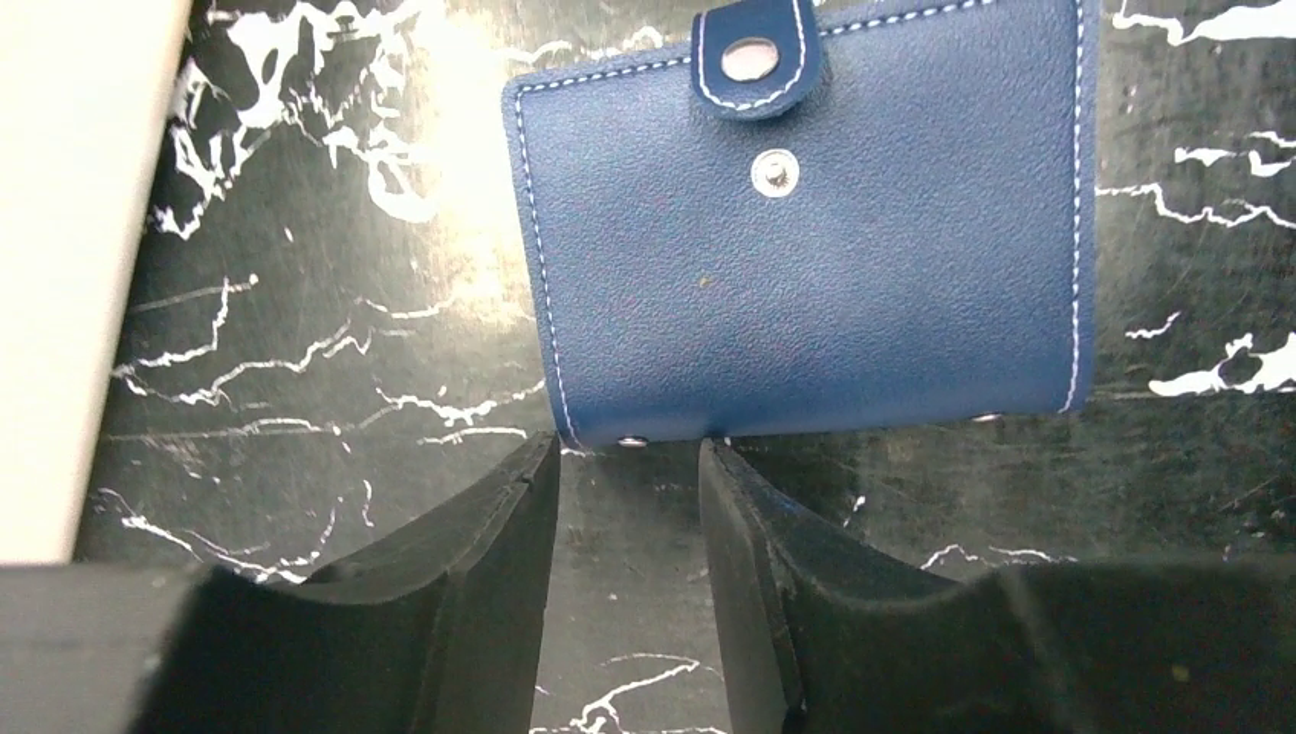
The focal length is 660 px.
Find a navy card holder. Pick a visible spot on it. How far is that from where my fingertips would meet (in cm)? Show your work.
Where the fingertips would meet: at (625, 452), depth ≈ 14.9 cm
Navy card holder: at (803, 182), depth ≈ 12.0 cm
Ahead = object depth - fingertip depth = 12.0 - 14.9 = -2.9 cm
Right of the fingertips ≈ 3.3 cm
Down from the fingertips ≈ -5.2 cm
Total distance = sqrt(ahead^2 + right^2 + down^2) = sqrt((-2.9)^2 + 3.3^2 + (-5.2)^2) = 6.8 cm
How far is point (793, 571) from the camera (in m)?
0.07
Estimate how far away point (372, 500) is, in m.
0.18
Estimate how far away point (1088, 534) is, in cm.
13.7
